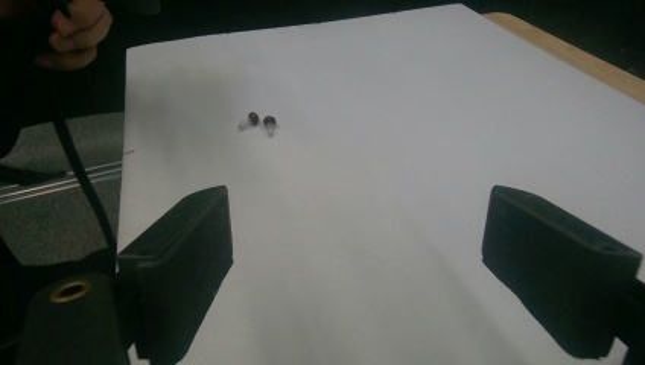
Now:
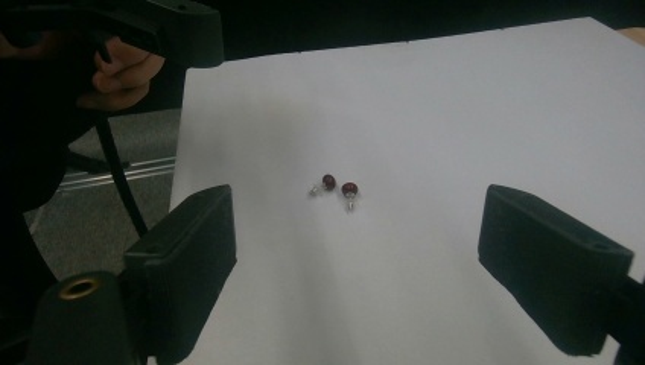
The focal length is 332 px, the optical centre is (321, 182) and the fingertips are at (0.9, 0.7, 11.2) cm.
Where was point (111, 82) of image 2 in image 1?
[66, 43]
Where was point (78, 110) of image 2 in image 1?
[32, 68]
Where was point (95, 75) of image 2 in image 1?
[51, 35]
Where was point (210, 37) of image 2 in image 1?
out of view
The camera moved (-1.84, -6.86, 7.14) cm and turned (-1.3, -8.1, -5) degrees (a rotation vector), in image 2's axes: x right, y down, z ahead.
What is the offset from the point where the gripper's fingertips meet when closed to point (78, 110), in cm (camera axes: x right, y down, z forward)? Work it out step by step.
Match in image 1: (32, 68)
Lens distortion: small
Corrected for the turn = (32, 68) rotated by (1.3, 8.1, 5) degrees = (114, 51)
Shift in y = 51 − 110 = -59 px
Pixels from centre = 51 − 182 = -131 px
Depth = (focal length × move down − pixels from centre × move ahead) ÷ shift = (332 × (-6.86) − (-131) × 7.14) ÷ (-59) = (-2277.52 − (-935.34)) ÷ (-59) = -1342.18 ÷ (-59) = 22.7 cm
Right of the camera ≈ -16.9 cm
Down from the camera ≈ -5.0 cm
From the fingertips = (right, down, depth) − fingertips = (-16.9, -5.0, 22.7) − (0.9, 0.7, 11.2) = (-17.8, -5.7, 11.5) cm
Is that point where the fingertips would close? no
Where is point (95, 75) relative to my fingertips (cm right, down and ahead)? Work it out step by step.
Match in image 1: (51, 35)
Lens distortion: small
Corrected for the turn = (51, 35) rotated by (1.3, 8.1, 5) degrees = (131, 21)
Shift in y = 21 − 75 = -54 px
Pixels from centre = 21 − 182 = -161 px
Depth = (focal length × move down − pixels from centre × move ahead) ÷ shift = (332 × (-6.86) − (-161) × 7.14) ÷ (-54) = (-2277.52 − (-1149.54)) ÷ (-54) = -1127.98 ÷ (-54) = 20.9 cm
Right of the camera ≈ -14.5 cm
Down from the camera ≈ -6.8 cm
From the fingertips = (right, down, depth) − fingertips = (-14.5, -6.8, 20.9) − (0.9, 0.7, 11.2) = (-15.4, -7.5, 9.7) cm
Is that point where the fingertips would close? no
